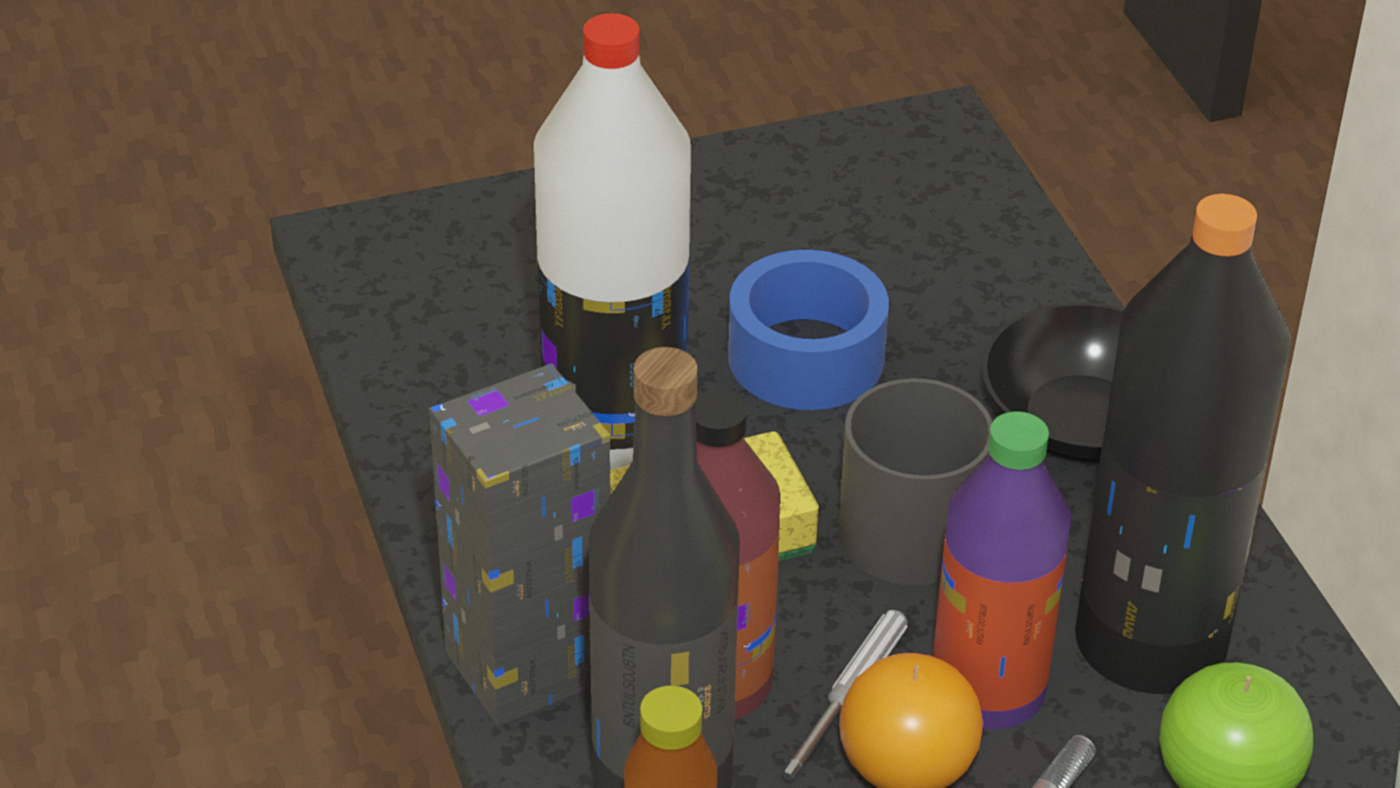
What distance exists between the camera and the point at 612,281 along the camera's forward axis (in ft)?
5.178

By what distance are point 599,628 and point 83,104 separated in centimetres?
224.0

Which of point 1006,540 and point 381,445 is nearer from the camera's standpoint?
point 1006,540

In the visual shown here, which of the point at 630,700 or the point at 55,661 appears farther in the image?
the point at 55,661

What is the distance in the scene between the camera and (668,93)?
3518 mm

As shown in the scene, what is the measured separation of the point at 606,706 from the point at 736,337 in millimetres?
369

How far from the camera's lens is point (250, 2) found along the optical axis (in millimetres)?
3656

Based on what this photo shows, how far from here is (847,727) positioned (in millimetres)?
1498

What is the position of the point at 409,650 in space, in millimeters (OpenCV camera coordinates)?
(-291, 257, 2804)

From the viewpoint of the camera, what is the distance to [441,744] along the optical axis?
2.712 m

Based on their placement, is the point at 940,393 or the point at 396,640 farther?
the point at 396,640

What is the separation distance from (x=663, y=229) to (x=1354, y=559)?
960mm

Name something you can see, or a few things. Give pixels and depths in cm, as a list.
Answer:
- bottle (662,578): 137.1 cm
- bolt (1067,764): 151.5 cm

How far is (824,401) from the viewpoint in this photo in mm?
1750

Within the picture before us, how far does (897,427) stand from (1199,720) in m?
0.284

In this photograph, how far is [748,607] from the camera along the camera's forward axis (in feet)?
4.936

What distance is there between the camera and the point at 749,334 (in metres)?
1.735

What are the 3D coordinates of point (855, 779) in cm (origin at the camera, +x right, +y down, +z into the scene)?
(8.5, 21.1, 152.9)
